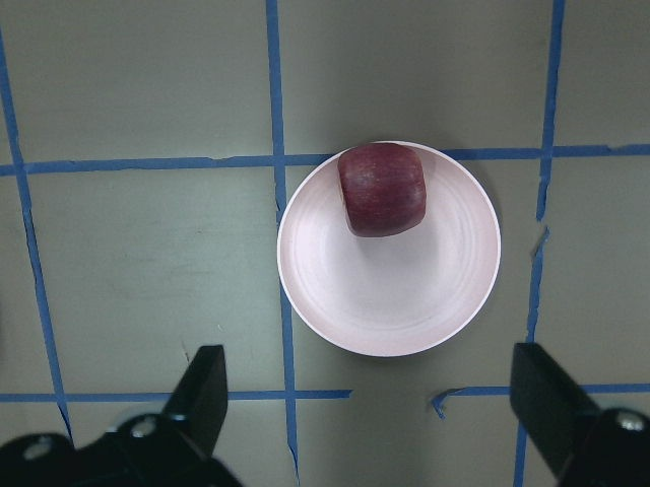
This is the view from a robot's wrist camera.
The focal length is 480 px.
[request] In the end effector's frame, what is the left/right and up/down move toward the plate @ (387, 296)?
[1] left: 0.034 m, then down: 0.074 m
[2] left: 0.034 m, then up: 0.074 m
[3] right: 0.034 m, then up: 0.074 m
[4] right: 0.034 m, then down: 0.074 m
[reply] 4
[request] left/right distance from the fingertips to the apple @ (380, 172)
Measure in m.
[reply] right: 0.019 m
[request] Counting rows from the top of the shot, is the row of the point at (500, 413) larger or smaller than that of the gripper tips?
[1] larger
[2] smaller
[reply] 1
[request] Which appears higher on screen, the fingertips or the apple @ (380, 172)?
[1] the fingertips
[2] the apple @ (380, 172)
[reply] 2
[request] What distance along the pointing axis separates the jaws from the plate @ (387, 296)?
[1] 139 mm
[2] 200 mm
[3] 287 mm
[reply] 3
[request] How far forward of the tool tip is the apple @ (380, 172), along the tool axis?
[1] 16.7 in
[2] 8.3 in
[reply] 2
